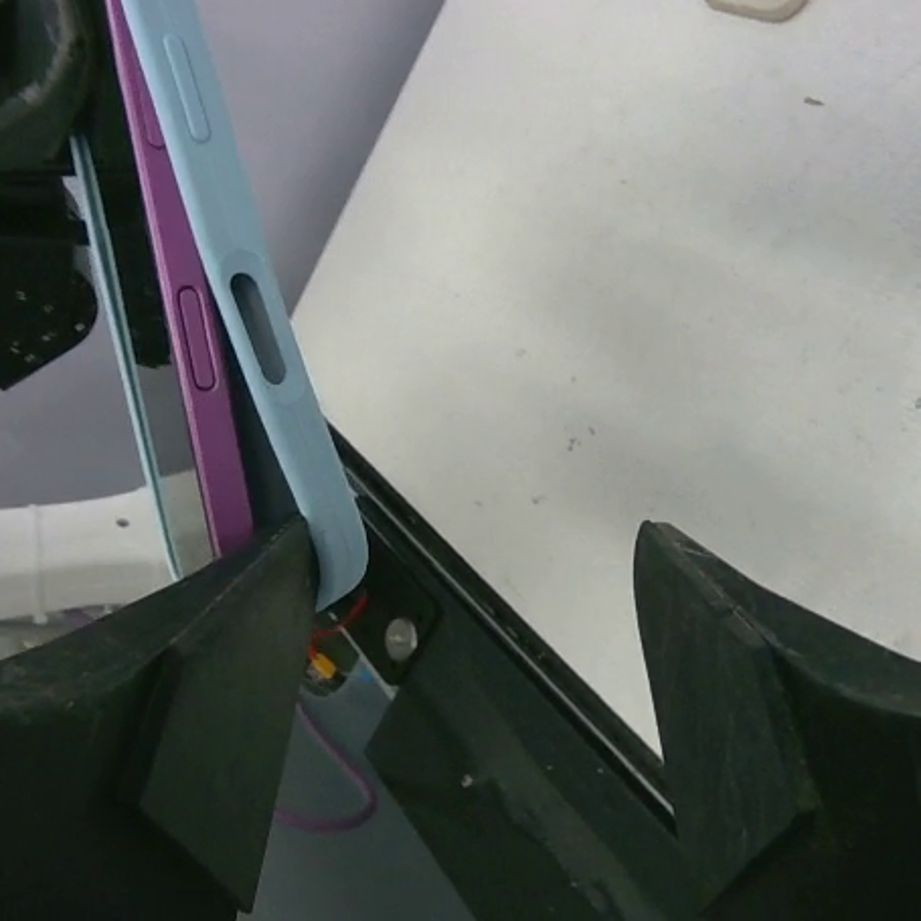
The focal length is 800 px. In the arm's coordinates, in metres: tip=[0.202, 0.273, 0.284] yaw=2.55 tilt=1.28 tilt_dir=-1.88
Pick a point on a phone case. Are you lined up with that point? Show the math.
Phone case: at (183, 284)
Going straight down, the gripper lands at: (917, 617)
Gap right in the image ~ -0.025 m
Gap up in the image ~ 0.041 m
Image right, in the arm's axes = (cos(yaw), sin(yaw)) = (cos(2.55), sin(2.55)) = (-0.830, 0.558)
Image up, in the arm's axes = (-sin(yaw), cos(yaw)) = (-0.558, -0.830)
Move = gap right * image right + gap up * image up = -0.025 * (-0.830, 0.558) + 0.041 * (-0.558, -0.830) = (-0.002, -0.048) m
Target = tip + move = (0.202, 0.273) + (-0.002, -0.048) = (0.200, 0.225) m
Length of the move = sqrt((-0.002)**2 + (-0.048)**2) = 0.048 m
Lined up (within 0.02 m)? 0.048 >= 0.02, so no
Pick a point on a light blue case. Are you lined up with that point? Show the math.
Light blue case: at (215, 187)
Going straight down, the gripper lands at: (917, 617)
Gap right in the image ~ -0.013 m
Gap up in the image ~ 0.055 m
Image right, in the arm's axes = (cos(yaw), sin(yaw)) = (cos(2.55), sin(2.55)) = (-0.830, 0.558)
Image up, in the arm's axes = (-sin(yaw), cos(yaw)) = (-0.558, -0.830)
Move = gap right * image right + gap up * image up = -0.013 * (-0.830, 0.558) + 0.055 * (-0.558, -0.830) = (-0.020, -0.053) m
Target = tip + move = (0.202, 0.273) + (-0.020, -0.053) = (0.182, 0.220) m
Length of the move = sqrt((-0.020)**2 + (-0.053)**2) = 0.057 m
Lined up (within 0.02 m)? 0.057 >= 0.02, so no
